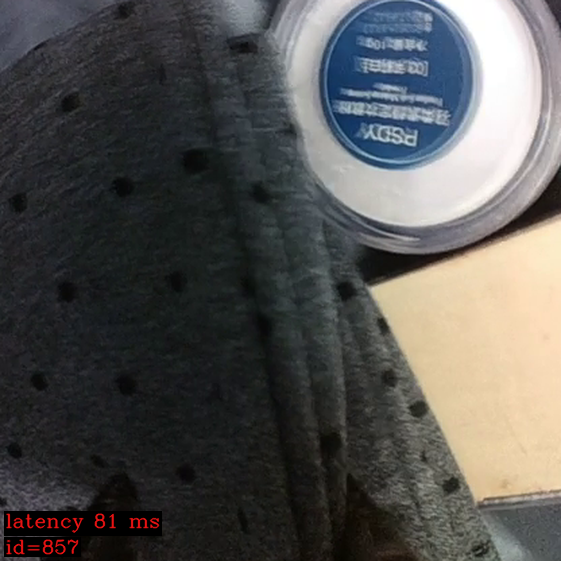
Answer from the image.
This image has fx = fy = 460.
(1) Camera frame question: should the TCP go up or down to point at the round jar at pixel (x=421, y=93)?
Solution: It's up.
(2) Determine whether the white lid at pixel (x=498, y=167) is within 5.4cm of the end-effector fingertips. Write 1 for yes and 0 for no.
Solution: 0
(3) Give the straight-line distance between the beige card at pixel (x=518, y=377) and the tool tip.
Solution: Distance is 6.8cm.
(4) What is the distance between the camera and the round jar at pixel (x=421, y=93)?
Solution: It's roughly 7.6cm from the lens.
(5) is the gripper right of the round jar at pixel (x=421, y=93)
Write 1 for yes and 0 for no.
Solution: 0
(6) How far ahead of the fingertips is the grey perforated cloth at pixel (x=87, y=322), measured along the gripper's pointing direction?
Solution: Close to 1.1cm.
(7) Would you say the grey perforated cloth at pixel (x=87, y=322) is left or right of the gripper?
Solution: Left, I think.
